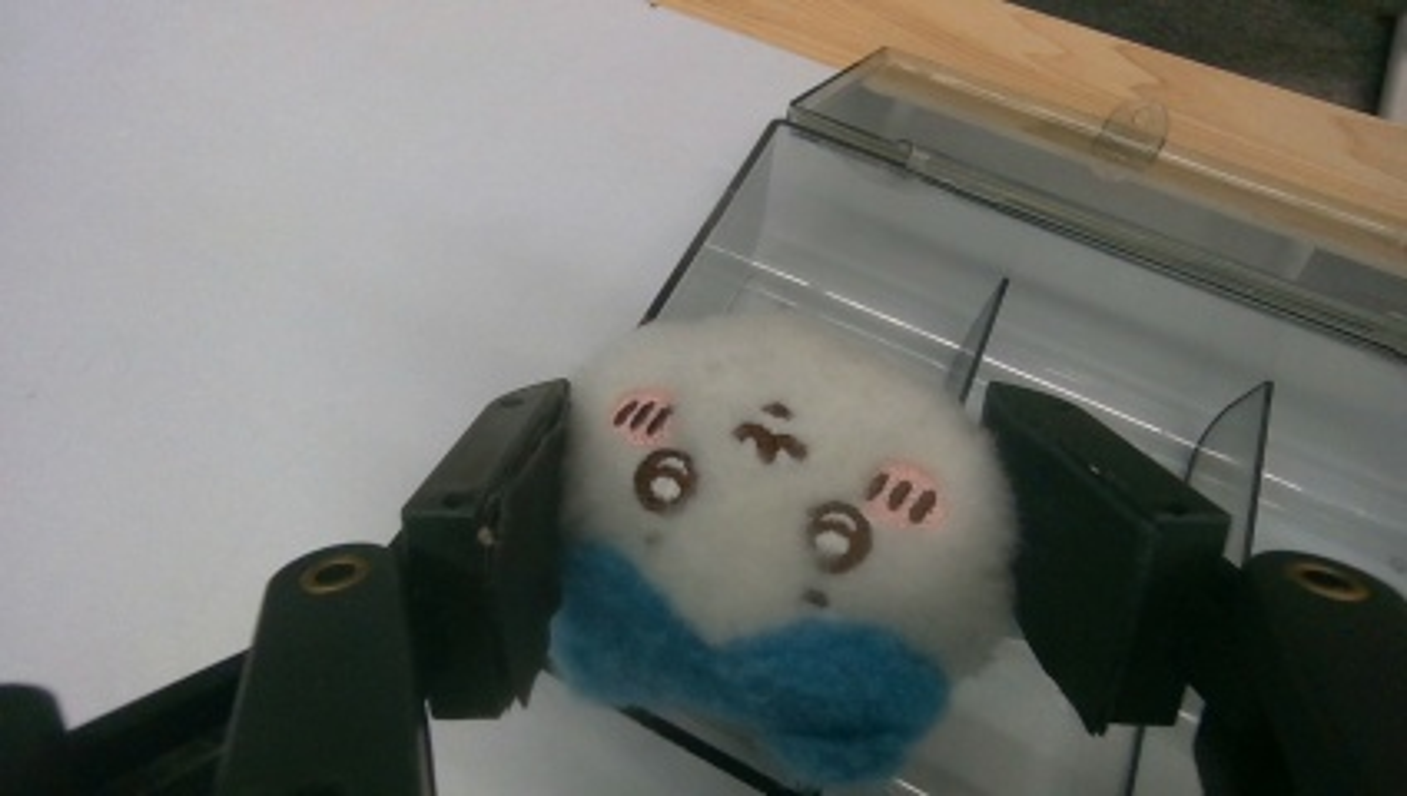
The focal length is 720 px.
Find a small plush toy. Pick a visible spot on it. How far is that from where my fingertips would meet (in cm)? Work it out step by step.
Where the fingertips would meet: at (759, 439), depth ≈ 11.2 cm
Small plush toy: at (788, 505), depth ≈ 7.1 cm
Forward = object depth − fingertip depth = 7.1 − 11.2 = -4.1 cm
Right of the fingertips ≈ 0.0 cm
Down from the fingertips ≈ 0.4 cm
Straight-line distance = √(forward² + right² + down²) = √((-4.1)² + 0.0² + 0.4²) = 4.1 cm
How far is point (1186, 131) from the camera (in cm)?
25.9
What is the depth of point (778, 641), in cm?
7.0
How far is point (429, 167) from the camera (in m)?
0.211
